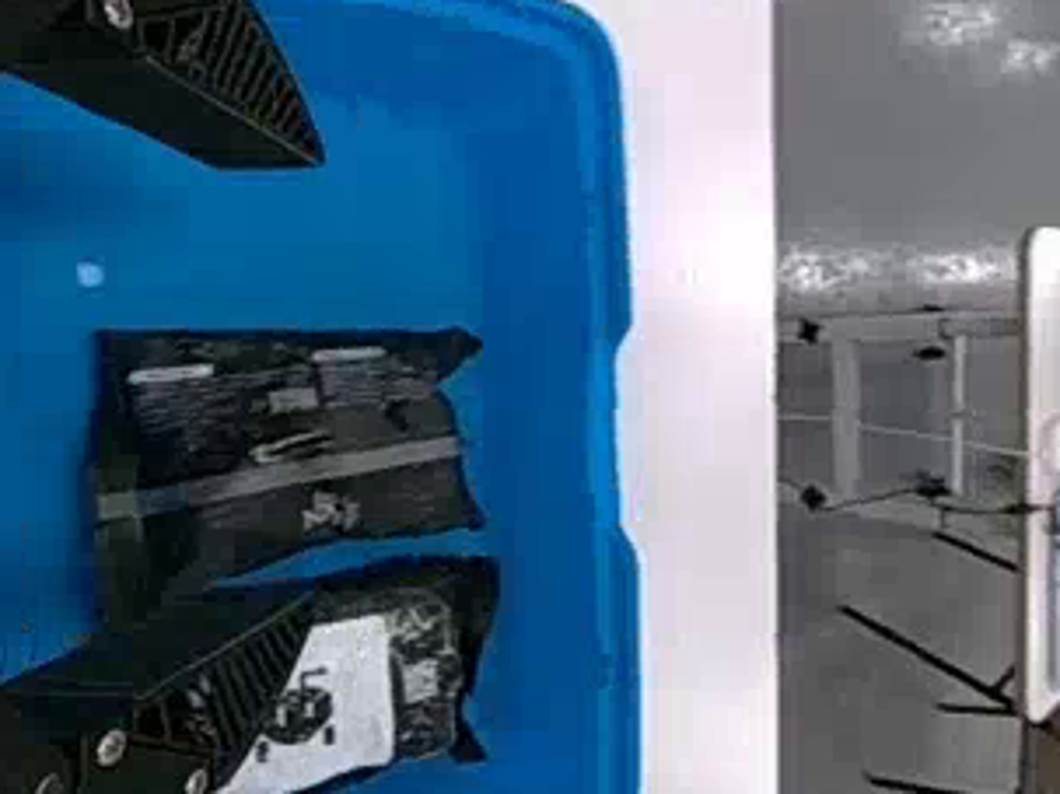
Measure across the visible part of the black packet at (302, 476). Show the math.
Physical size ~ 12.5 cm
Edge pixels: (95, 479), (462, 475)
Apparent size = sqrt((462 - 95)**2 + (479 - 475)**2) = 367 px
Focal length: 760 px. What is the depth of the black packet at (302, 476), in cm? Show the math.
Depth = focal length * physical size / apparent size = 760 * 12.5 / 367 = 25.9 cm
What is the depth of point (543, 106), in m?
0.292
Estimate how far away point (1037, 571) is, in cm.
88.7
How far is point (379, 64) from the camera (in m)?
0.268
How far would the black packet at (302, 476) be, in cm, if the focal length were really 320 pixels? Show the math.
Depth = focal length * physical size / apparent size = 320 * 12.5 / 367 = 10.9 cm
